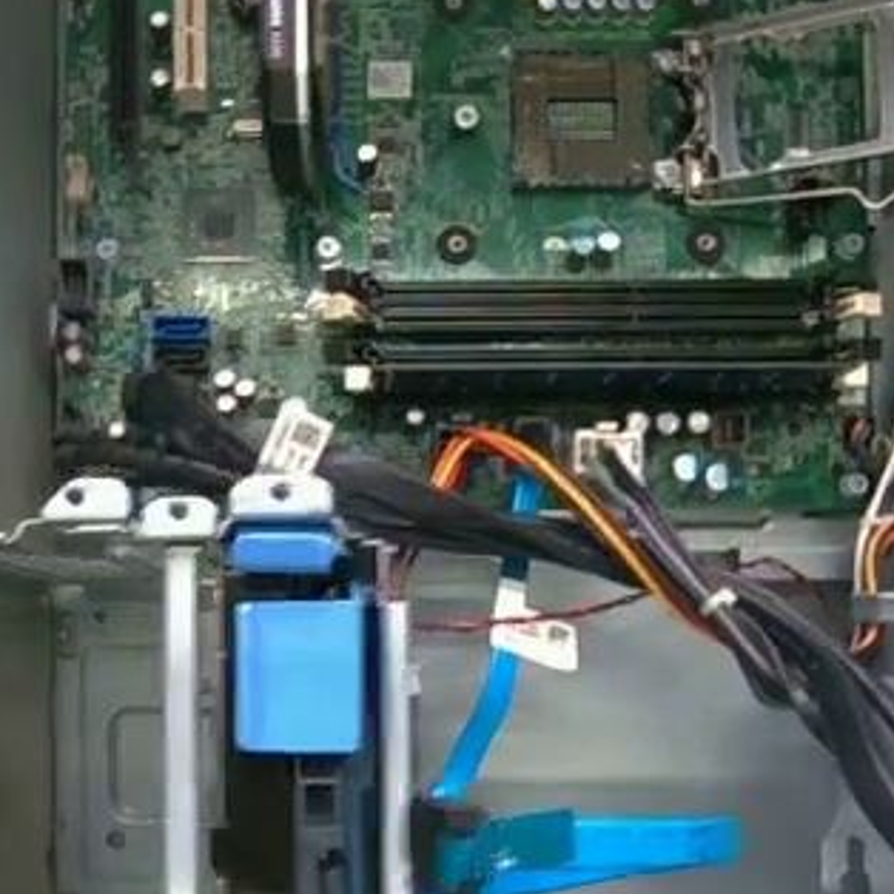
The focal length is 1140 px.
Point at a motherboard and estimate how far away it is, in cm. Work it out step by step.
Pixel: (419, 175)
Edge pixels: (63, 182), (870, 221)
Span in the image = √((870 − 63)² + (221 − 182)²) = 808 px
Physical span ≈ 24.4 cm
Distance = focal length × physical span ÷ span in the image = 1140 × 24.4 ÷ 808 = 34.4 cm
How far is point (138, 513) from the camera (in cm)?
20.2
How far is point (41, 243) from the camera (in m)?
0.326
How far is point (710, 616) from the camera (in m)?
0.282
